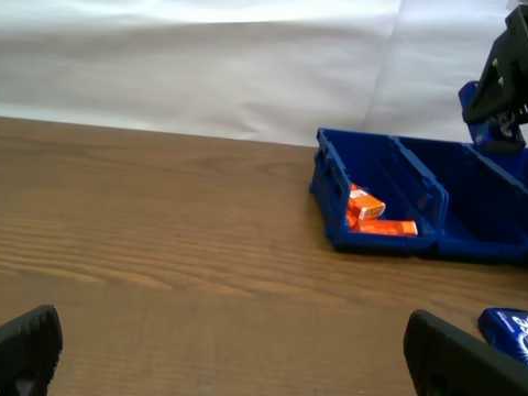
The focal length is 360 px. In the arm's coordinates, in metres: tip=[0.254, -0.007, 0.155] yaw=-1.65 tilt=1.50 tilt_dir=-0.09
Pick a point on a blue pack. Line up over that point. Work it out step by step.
Blue pack: pixel (513, 331)
Where the gripper would land: below the picture
Offset right in the picture ≈ 0.234 m
Offset up in the picture ≈ 0.135 m
Picture right, in the arm's axes = (cos(yaw), sin(yaw)) = (cos(-1.65), sin(-1.65)) = (-0.079, -0.997)
Picture up, in the arm's axes = (-sin(yaw), cos(yaw)) = (0.997, -0.079)
Move = offset right × picture right + offset up × picture up = 0.234 × (-0.079, -0.997) + 0.135 × (0.997, -0.079) = (0.116, -0.244) m
New position = tip + move = (0.254, -0.007) + (0.116, -0.244) = (0.370, -0.251) m
Distance to move = √(0.116² + (-0.244)²) = 0.270 m
Lined up before the move (within 0.02 m)? 0.270 ≥ 0.02, so no
